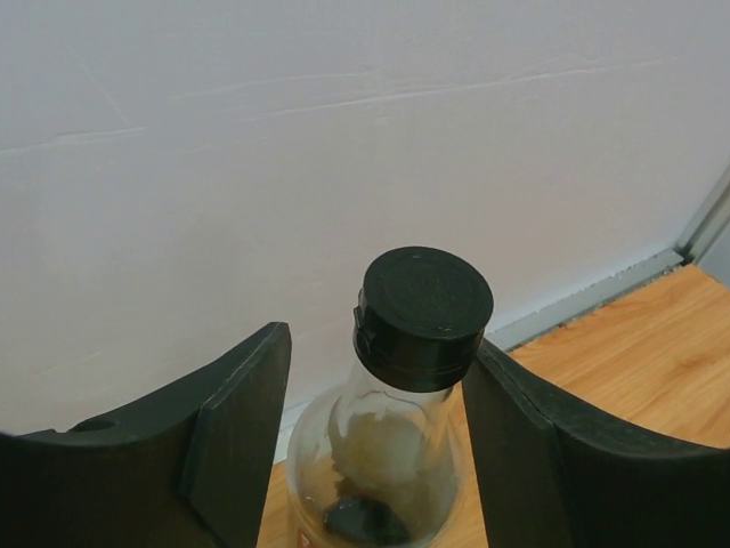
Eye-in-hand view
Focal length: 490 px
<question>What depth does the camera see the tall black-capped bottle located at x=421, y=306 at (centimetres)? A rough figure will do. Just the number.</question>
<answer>11</answer>
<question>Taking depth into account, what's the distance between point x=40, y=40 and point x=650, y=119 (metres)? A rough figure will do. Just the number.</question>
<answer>0.40</answer>
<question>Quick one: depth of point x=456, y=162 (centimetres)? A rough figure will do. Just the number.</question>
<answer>29</answer>
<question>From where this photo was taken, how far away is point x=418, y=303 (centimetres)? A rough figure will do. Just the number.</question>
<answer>11</answer>
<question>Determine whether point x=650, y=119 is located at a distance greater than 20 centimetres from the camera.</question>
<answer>yes</answer>
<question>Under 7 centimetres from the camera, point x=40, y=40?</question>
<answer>no</answer>
